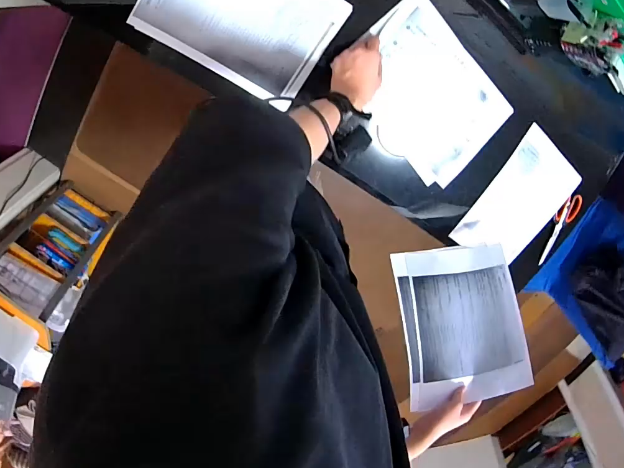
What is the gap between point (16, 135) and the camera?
1267 millimetres

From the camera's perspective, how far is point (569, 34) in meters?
0.51

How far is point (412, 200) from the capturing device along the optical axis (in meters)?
0.72

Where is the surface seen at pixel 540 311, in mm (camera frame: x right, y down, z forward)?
(1211, 448, 1719)

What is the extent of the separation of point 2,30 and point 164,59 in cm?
125.8

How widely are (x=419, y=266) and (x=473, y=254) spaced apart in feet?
0.39

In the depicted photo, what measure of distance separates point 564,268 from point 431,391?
943 millimetres

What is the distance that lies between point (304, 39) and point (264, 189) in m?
0.41

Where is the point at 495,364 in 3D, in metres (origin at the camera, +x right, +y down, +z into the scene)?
(0.326, 0.235, 0.583)

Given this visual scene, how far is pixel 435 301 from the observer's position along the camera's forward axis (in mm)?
662

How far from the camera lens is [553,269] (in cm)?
119.9

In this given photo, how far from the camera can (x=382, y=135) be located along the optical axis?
659 mm

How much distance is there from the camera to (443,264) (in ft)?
2.31

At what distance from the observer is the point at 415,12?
1.766 ft

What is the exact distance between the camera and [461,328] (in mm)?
636

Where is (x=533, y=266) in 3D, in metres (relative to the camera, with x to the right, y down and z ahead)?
(0.555, 0.103, 0.833)
